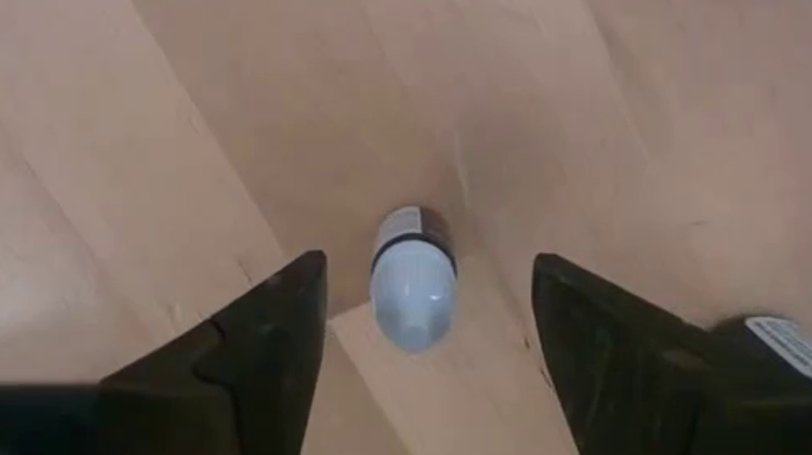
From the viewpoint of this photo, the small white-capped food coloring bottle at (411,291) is 4 inches away.
